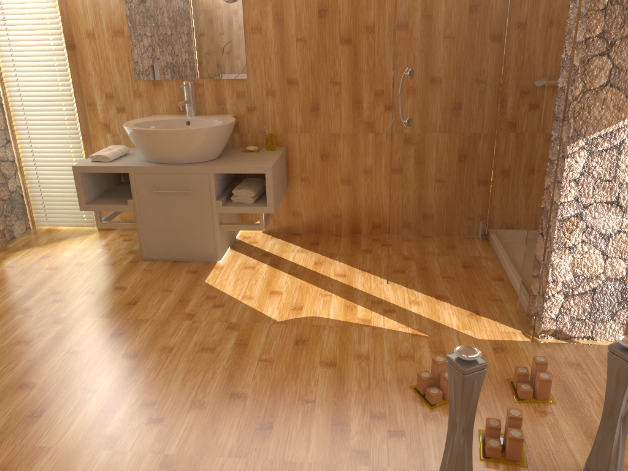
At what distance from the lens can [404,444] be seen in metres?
1.77

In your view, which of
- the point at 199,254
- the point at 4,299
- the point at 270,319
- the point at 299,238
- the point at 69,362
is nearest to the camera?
the point at 69,362

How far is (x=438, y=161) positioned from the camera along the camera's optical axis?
284 cm

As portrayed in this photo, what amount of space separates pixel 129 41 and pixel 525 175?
2.52 meters

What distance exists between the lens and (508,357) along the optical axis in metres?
2.21

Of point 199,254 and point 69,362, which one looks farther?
point 199,254

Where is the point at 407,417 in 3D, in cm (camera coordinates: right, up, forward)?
(32, -63, 189)

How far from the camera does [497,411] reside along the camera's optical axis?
1907 mm

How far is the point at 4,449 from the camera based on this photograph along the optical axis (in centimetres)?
179

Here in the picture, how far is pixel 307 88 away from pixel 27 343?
201 centimetres

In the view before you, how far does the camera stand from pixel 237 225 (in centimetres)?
310

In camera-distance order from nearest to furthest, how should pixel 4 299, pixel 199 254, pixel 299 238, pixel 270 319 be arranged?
pixel 270 319 → pixel 4 299 → pixel 199 254 → pixel 299 238

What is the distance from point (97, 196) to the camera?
10.7 ft

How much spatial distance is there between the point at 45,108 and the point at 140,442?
2.50 meters

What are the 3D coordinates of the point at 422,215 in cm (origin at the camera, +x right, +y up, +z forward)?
(57, 10, 286)

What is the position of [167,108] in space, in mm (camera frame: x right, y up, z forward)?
(-912, 786, 3376)

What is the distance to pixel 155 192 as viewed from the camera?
9.94 feet

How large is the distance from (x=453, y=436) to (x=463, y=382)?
21 cm

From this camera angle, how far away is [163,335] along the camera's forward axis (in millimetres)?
2429

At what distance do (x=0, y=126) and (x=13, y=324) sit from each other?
1497mm

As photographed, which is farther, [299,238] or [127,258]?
[299,238]

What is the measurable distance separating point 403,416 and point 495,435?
311 millimetres

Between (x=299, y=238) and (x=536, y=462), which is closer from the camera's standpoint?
(x=536, y=462)
